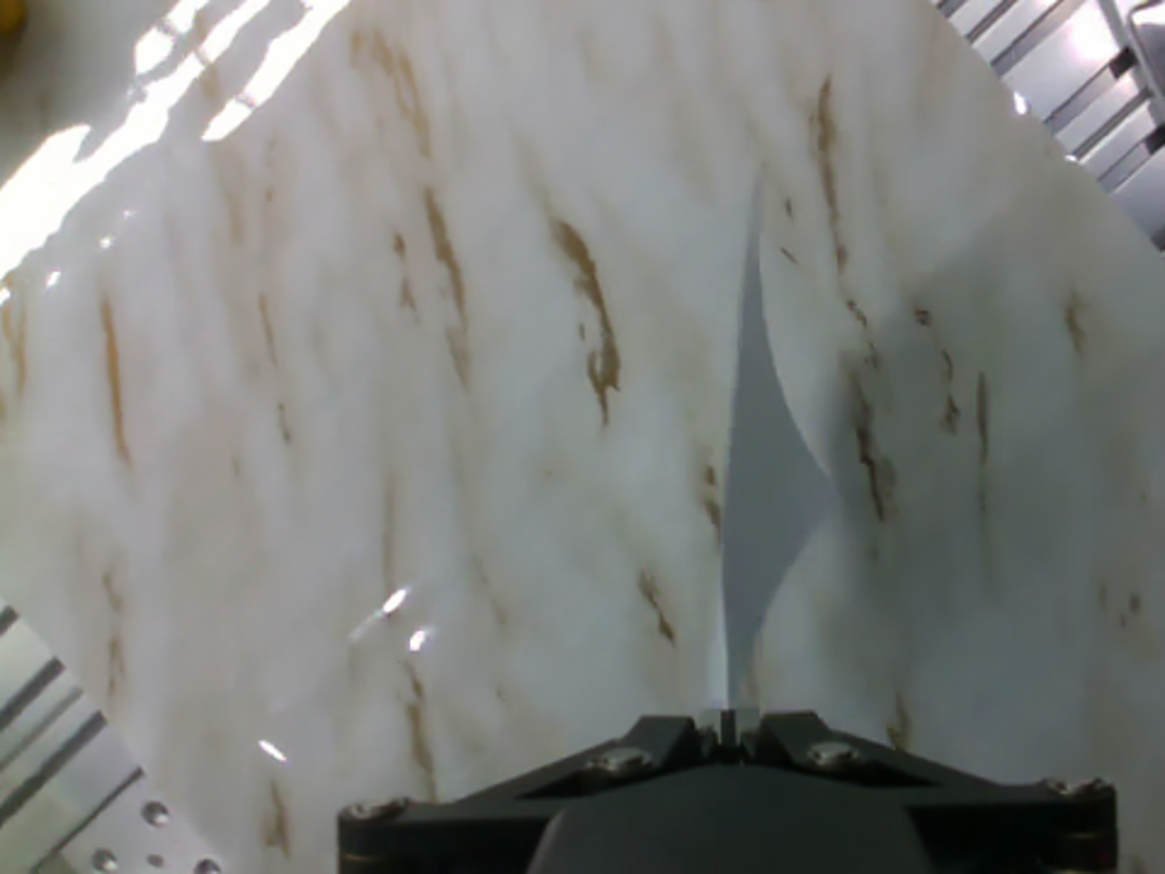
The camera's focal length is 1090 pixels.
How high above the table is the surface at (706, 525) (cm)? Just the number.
0.0
